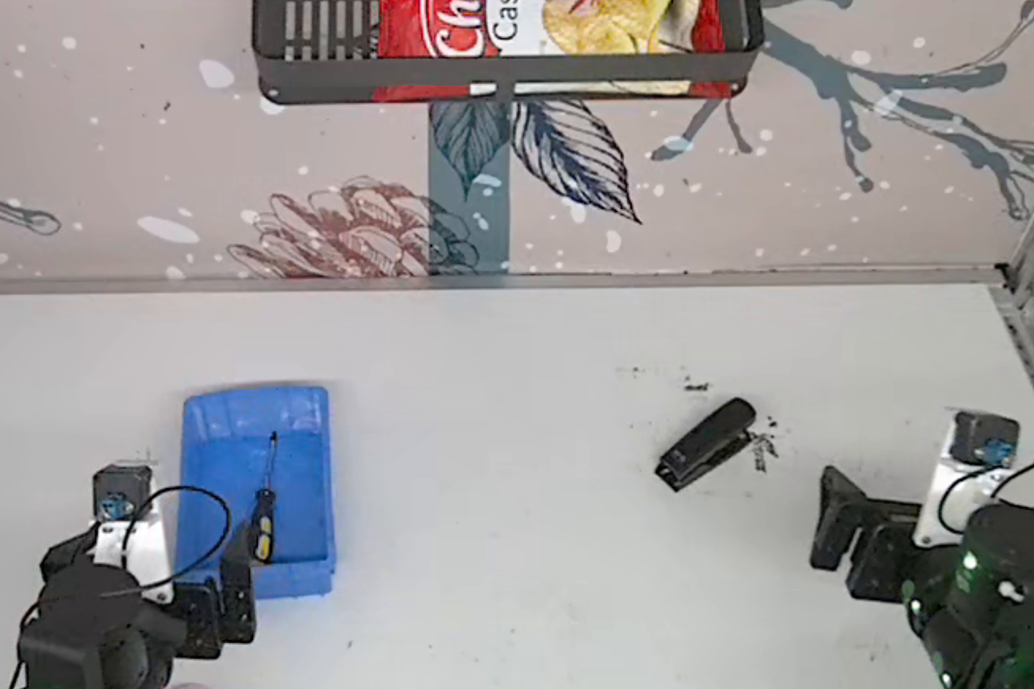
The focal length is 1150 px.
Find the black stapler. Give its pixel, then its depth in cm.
(722, 434), 106.0 cm
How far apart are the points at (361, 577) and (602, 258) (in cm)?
46.2
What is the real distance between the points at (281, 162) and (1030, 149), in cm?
75.5
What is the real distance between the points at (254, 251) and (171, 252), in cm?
8.9
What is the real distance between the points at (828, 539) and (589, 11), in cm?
43.3
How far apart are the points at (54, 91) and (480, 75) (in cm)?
44.2
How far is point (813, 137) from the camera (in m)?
1.153
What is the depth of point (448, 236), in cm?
123.8
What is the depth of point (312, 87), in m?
0.940
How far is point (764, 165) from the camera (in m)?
1.177
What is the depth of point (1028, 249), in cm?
123.5
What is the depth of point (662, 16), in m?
0.890
